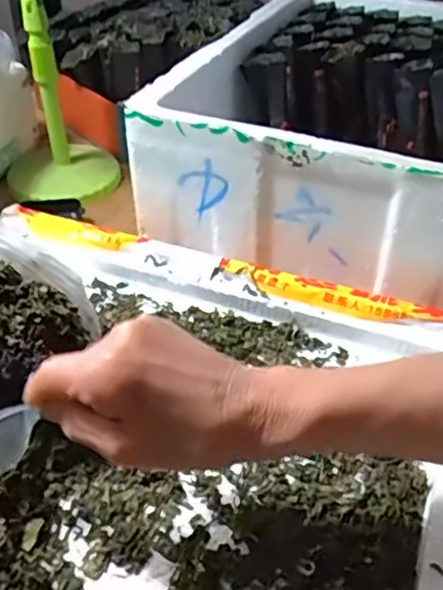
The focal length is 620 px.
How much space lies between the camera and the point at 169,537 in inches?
15.02

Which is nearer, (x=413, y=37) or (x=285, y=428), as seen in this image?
(x=285, y=428)

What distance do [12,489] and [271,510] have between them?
0.158 m

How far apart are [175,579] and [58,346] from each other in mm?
157

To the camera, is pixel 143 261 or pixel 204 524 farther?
pixel 143 261

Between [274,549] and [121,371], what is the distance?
16.5 cm

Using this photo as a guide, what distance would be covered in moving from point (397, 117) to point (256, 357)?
349 millimetres

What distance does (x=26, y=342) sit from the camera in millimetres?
392

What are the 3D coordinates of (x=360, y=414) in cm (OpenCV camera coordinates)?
(6.8, 5.8, 30.0)

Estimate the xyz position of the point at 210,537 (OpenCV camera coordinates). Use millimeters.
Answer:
(-6, 145, 380)

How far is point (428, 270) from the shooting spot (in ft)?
1.579

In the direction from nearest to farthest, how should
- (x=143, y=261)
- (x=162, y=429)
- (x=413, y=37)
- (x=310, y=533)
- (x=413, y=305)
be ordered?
(x=162, y=429), (x=310, y=533), (x=413, y=305), (x=143, y=261), (x=413, y=37)

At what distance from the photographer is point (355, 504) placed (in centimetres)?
38.6

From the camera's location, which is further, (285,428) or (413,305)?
(413,305)

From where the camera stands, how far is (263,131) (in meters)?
0.469

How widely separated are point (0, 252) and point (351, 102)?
43.8 centimetres

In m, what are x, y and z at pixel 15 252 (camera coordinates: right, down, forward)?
(-0.132, -0.028, 0.404)

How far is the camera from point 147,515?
391 millimetres

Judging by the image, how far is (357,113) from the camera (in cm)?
68.2

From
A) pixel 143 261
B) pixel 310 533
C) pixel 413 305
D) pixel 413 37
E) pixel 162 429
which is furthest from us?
pixel 413 37

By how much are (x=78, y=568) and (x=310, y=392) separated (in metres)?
0.176

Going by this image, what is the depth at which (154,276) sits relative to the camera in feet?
1.778

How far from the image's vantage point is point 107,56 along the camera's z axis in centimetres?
68.6
